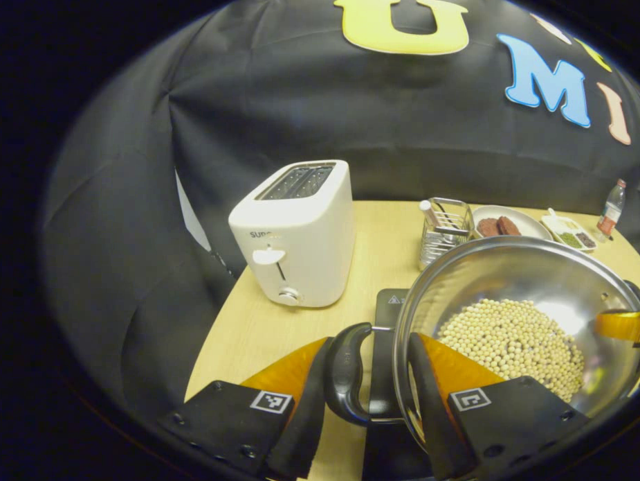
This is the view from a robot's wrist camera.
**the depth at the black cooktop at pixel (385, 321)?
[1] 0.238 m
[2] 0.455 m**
[1] 0.238 m

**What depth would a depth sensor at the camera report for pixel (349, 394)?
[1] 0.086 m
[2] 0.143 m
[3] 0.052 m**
[1] 0.086 m

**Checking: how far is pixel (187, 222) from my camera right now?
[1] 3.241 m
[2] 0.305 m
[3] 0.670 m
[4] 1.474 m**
[3] 0.670 m

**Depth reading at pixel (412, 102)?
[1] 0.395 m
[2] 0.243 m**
[1] 0.395 m

